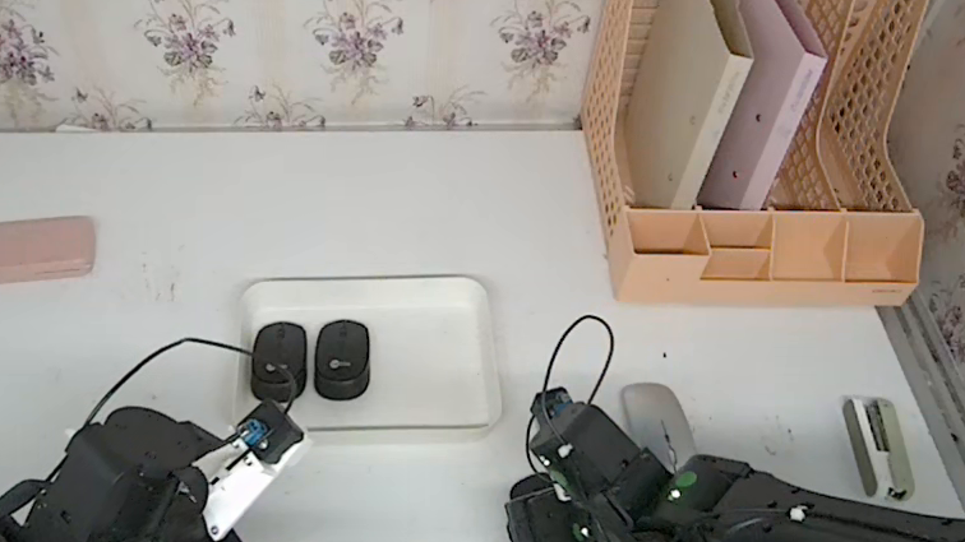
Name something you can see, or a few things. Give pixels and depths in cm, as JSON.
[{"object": "small black mouse with logo", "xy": [281, 358], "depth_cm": 97.9}, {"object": "black rounded wireless mouse", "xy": [341, 357], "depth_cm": 97.0}, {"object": "pink rectangular case", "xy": [65, 248], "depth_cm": 109.0}, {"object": "peach desk file organizer", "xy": [840, 223], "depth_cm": 102.4}, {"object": "pink folder", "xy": [789, 59], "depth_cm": 89.4}, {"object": "beige folder", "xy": [689, 52], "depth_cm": 102.5}]
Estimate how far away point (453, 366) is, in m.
1.000
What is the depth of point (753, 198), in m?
1.016
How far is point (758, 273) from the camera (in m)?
1.044
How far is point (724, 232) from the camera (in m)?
1.046
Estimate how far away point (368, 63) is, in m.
1.204
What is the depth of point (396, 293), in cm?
105.7
